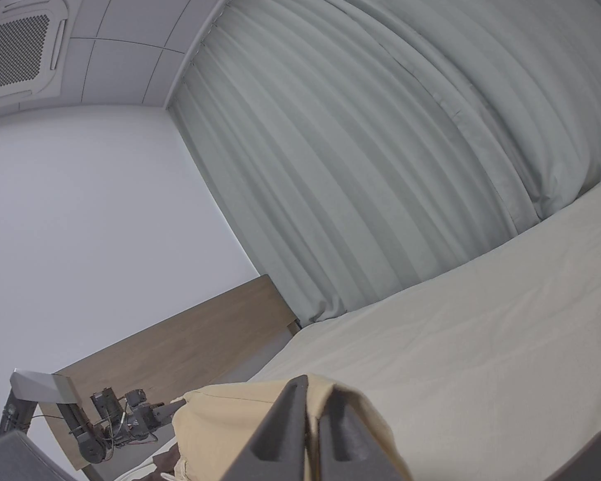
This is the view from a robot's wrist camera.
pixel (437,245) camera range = 88.7 centimeters
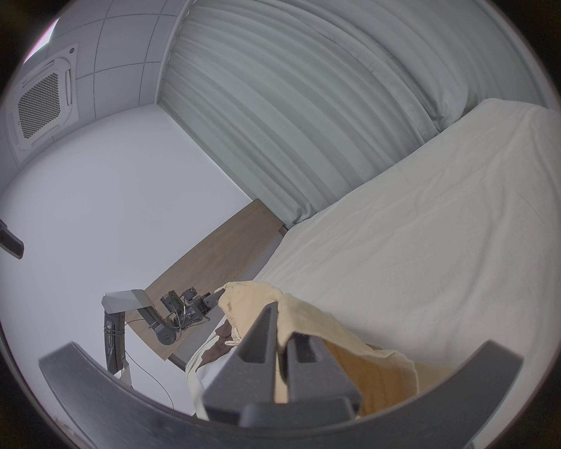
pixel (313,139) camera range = 100.2 centimeters
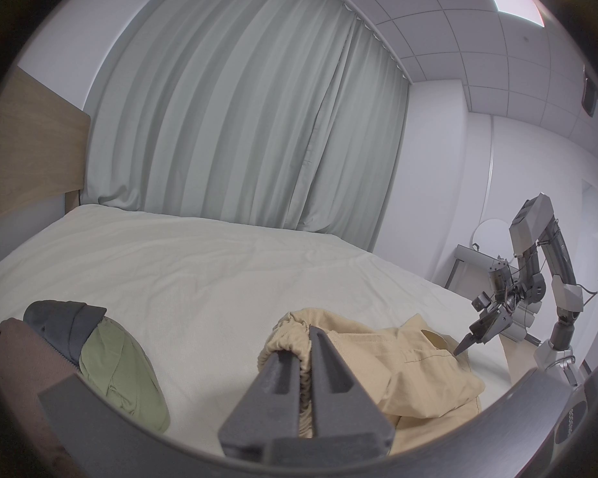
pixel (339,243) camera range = 137.3 centimeters
